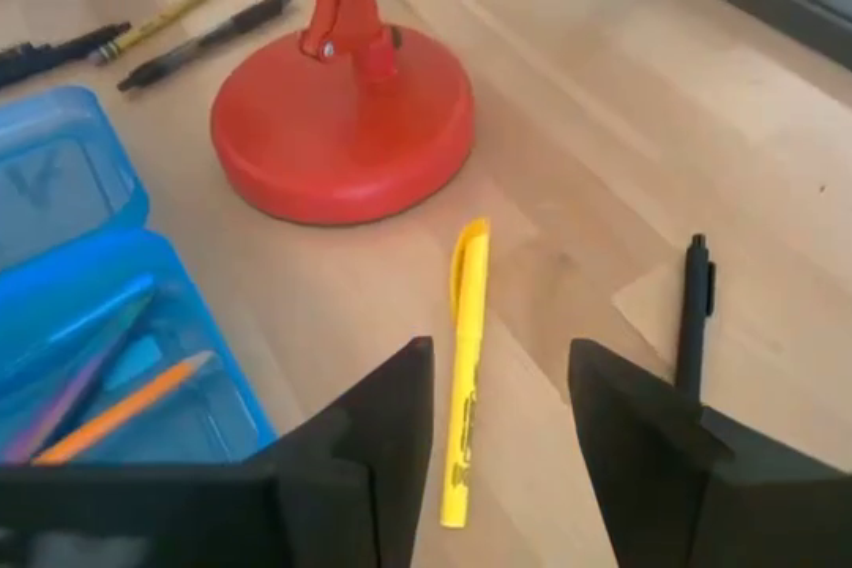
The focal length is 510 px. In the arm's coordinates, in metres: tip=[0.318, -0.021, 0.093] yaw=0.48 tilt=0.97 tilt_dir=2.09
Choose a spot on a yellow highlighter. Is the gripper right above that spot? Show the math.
Yellow highlighter: at (463, 371)
Going straight down, the gripper lands at: (503, 489)
Gap right in the picture: about -0.014 m
Gap up in the picture: about 0.045 m
Picture right, in the arm's axes = (cos(yaw), sin(yaw)) = (cos(0.48), sin(0.48)) = (0.887, 0.462)
Picture up, in the arm's axes = (-sin(yaw), cos(yaw)) = (-0.462, 0.887)
Move = gap right * picture right + gap up * picture up = -0.014 * (0.887, 0.462) + 0.045 * (-0.462, 0.887) = (-0.033, 0.033) m
Target = tip + move = (0.318, -0.021) + (-0.033, 0.033) = (0.285, 0.012) m
Length of the move = sqrt((-0.033)^2 + 0.033^2) = 0.047 m
Lined up (within 0.02 m)? 0.047 >= 0.02, so no
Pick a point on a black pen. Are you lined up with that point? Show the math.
Black pen: at (695, 308)
Going straight down, the gripper lands at: (503, 489)
Gap right in the picture: about 0.088 m
Gap up in the picture: about 0.074 m
Picture right, in the arm's axes = (cos(yaw), sin(yaw)) = (cos(0.48), sin(0.48)) = (0.887, 0.462)
Picture up, in the arm's axes = (-sin(yaw), cos(yaw)) = (-0.462, 0.887)
Move = gap right * picture right + gap up * picture up = 0.088 * (0.887, 0.462) + 0.074 * (-0.462, 0.887) = (0.044, 0.106) m
Target = tip + move = (0.318, -0.021) + (0.044, 0.106) = (0.362, 0.085) m
Length of the move = sqrt(0.044^2 + 0.106^2) = 0.115 m
Lined up (within 0.02 m)? 0.115 >= 0.02, so no
